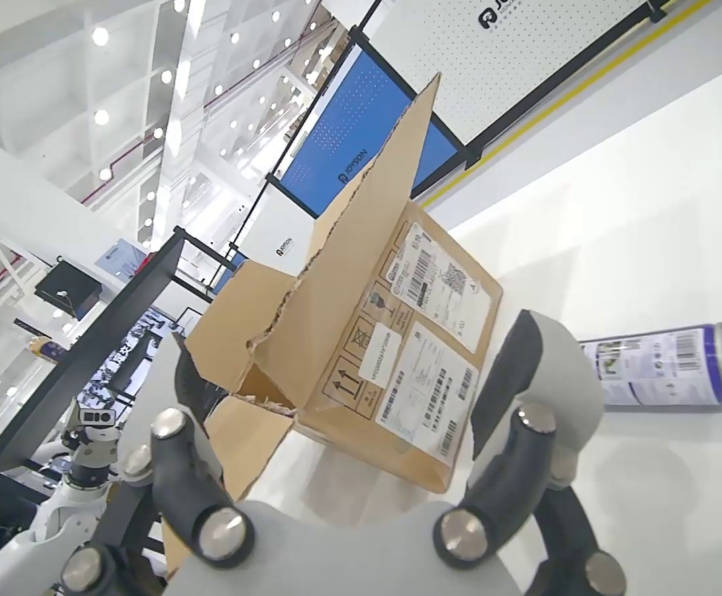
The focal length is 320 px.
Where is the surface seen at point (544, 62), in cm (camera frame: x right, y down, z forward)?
(108.3, -138.8, 182.8)

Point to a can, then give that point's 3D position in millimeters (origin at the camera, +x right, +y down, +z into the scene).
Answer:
[659, 363], at (168, 38, 175)

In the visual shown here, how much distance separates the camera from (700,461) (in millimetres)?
166

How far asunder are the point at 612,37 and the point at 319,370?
246.3cm

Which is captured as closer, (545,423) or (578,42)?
(545,423)

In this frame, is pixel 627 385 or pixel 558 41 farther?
pixel 558 41

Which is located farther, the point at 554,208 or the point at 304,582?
the point at 554,208

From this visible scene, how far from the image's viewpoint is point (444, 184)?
104.17 inches

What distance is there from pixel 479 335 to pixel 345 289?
170 mm

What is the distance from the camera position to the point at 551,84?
1905 mm

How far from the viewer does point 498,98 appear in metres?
2.066

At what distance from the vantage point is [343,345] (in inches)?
10.04

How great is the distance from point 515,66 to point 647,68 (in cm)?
72.2

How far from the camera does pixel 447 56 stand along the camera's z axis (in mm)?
1969

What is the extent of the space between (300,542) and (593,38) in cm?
253.0

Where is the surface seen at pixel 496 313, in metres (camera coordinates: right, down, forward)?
(0.149, 0.021, 0.361)

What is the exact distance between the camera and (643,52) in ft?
4.824

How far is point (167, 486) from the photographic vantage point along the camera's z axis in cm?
6.7
